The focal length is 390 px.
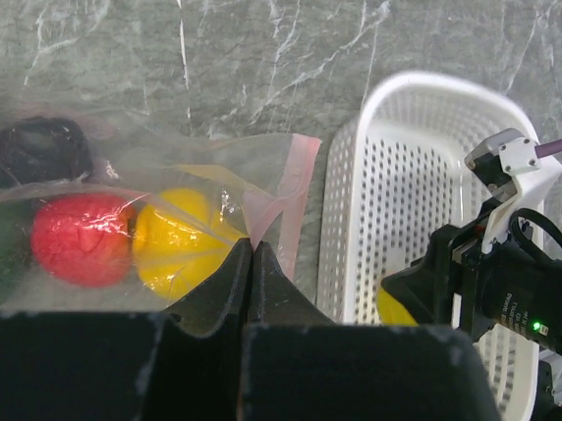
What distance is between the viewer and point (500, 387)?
1.342ft

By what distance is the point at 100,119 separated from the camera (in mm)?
301

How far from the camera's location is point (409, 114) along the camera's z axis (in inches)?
15.93

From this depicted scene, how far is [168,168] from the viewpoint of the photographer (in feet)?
1.064

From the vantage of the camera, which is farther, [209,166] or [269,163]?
[269,163]

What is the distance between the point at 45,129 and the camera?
11.17 inches

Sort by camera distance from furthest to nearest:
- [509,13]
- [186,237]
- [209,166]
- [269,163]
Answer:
[509,13]
[269,163]
[209,166]
[186,237]

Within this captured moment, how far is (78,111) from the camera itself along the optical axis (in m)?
0.294

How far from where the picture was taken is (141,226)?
0.806 ft

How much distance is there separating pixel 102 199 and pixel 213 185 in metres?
0.110

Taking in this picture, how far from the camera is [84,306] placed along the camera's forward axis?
0.296 metres

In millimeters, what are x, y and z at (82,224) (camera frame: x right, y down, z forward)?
(-124, 9, 236)

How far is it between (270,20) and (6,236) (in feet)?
0.964

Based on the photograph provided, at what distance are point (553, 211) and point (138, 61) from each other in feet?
1.911

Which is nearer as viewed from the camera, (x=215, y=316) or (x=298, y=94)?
(x=215, y=316)

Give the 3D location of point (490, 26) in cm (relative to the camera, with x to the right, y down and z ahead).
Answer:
(27.6, -24.3, 50.3)

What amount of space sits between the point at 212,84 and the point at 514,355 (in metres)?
0.407

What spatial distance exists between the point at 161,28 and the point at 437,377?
1.165 ft

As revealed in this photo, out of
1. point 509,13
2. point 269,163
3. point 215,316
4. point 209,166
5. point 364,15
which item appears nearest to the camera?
point 215,316

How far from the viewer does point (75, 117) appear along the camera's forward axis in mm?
293

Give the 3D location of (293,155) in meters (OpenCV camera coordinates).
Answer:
(0.012, -0.054, 0.376)

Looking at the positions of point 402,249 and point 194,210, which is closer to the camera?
point 194,210

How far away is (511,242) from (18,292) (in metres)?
0.361
